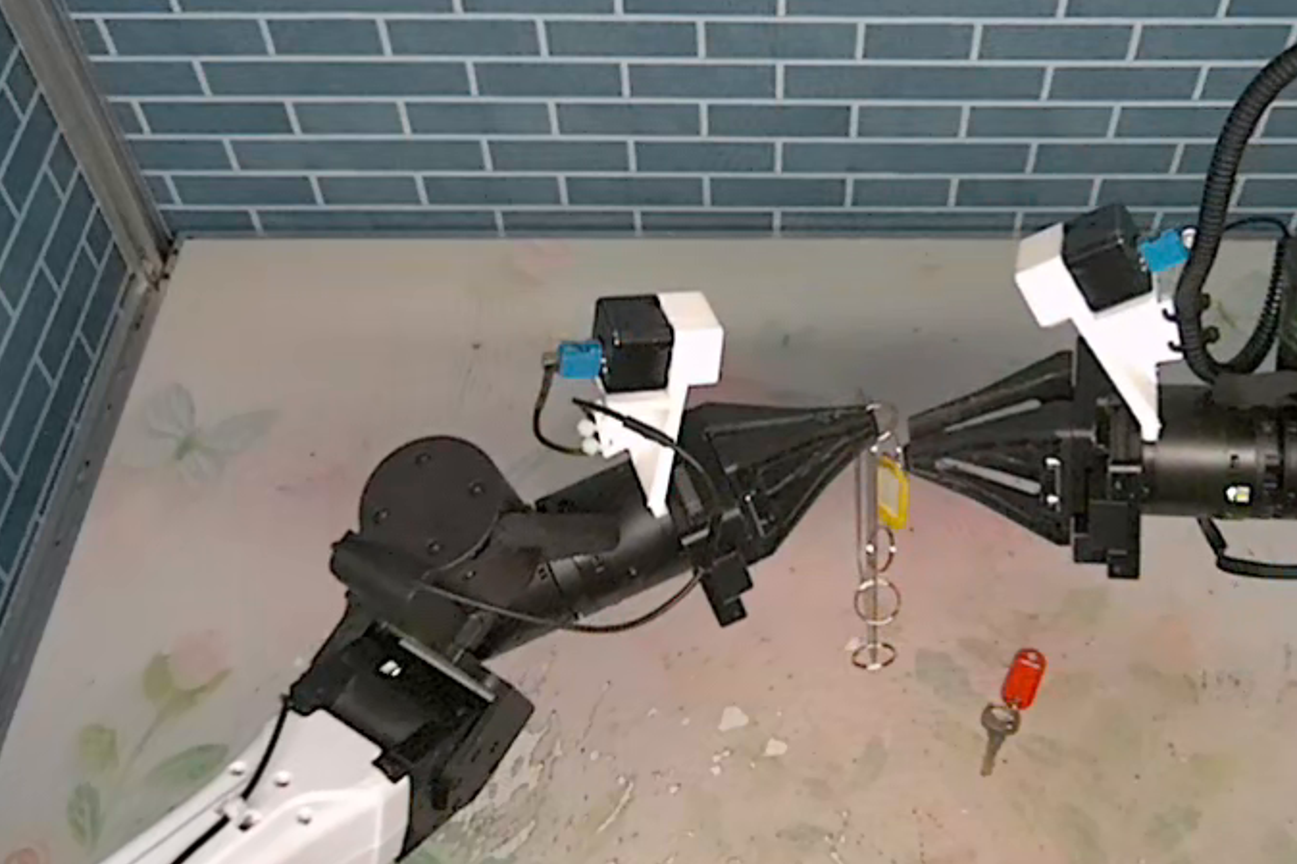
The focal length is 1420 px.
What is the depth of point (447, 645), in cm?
57.0
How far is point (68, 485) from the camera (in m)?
1.133
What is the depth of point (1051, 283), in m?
0.557
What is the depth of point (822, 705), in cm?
96.0
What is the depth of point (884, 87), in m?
1.142
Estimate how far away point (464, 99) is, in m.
1.159
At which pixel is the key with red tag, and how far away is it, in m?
(1024, 676), 0.966 m
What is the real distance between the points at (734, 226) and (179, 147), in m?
0.476
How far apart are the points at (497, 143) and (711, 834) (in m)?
0.601
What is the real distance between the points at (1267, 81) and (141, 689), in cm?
83.2
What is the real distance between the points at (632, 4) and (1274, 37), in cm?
50.4
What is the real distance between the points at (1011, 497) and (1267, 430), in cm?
11.1
